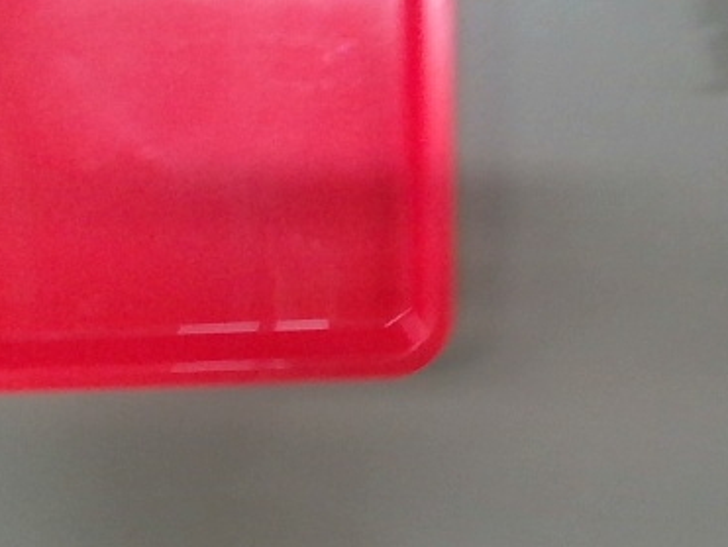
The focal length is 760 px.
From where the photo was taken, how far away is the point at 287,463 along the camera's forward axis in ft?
1.598

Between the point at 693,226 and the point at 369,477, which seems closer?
the point at 693,226

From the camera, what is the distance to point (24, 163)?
0.429 meters

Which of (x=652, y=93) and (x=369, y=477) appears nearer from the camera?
(x=652, y=93)

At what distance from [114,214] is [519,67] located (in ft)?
0.790

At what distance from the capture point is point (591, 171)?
438 millimetres

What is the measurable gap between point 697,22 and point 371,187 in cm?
19.8

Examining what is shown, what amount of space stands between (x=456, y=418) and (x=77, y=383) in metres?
0.231

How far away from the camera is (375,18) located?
41.1 centimetres

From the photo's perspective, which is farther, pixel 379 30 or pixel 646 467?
pixel 646 467

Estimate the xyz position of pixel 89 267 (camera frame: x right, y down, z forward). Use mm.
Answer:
(-161, -3, 447)

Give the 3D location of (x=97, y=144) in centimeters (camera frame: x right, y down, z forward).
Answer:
(-14.8, -7.1, 42.7)

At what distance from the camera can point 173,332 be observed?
458mm

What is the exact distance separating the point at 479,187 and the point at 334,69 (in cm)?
10.4

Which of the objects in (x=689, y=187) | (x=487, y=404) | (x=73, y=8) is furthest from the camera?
(x=487, y=404)

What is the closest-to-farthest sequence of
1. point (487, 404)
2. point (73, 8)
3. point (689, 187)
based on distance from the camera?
point (73, 8) < point (689, 187) < point (487, 404)

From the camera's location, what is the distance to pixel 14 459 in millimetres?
483

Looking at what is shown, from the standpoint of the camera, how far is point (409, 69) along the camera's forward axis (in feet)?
1.365

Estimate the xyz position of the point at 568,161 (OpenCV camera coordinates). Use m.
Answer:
(0.116, -0.063, 0.436)

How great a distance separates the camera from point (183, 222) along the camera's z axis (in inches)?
17.35

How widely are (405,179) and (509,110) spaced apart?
6.9 cm

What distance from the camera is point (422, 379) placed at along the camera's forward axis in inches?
18.58

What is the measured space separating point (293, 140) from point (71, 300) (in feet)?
0.538
